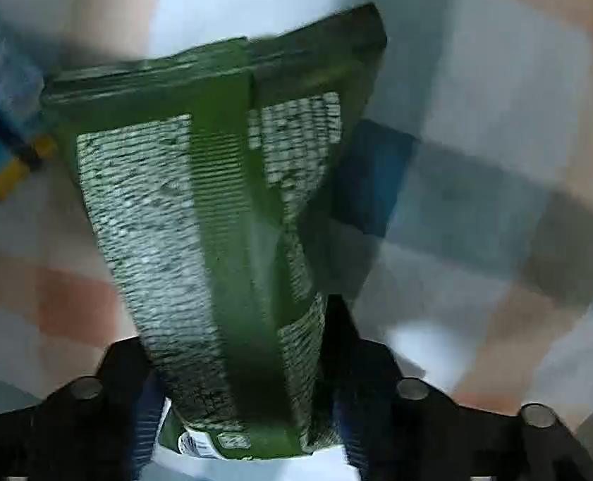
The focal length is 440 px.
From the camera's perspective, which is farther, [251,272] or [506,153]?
[506,153]

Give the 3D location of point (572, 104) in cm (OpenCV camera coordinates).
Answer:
(8.6, -3.8, 10.9)

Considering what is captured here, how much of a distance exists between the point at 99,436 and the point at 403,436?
2.28 inches

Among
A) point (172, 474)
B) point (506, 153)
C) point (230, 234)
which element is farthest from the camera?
point (172, 474)

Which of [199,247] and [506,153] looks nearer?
[199,247]

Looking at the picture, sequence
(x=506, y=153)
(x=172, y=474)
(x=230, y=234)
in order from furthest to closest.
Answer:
(x=172, y=474) > (x=506, y=153) > (x=230, y=234)

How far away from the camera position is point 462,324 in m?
0.14

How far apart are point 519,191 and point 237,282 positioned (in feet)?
0.29

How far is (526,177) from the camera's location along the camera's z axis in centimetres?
11.9

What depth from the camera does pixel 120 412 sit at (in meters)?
0.08

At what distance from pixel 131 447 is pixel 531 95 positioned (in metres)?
0.13

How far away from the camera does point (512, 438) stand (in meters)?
0.07

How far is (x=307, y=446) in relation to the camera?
109 millimetres

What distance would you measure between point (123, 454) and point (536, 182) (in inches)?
5.06

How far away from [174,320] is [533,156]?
0.11 metres

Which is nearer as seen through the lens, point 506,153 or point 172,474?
point 506,153

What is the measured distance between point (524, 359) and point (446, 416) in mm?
89

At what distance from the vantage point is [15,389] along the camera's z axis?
163 mm

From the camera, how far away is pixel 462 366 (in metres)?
0.14

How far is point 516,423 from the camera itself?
78 millimetres

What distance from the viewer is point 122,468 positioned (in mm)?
66

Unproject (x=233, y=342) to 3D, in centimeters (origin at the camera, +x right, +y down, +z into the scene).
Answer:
(-1.3, 2.3, 9.4)

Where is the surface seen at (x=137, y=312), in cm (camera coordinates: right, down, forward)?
(-3.5, 1.6, 9.1)
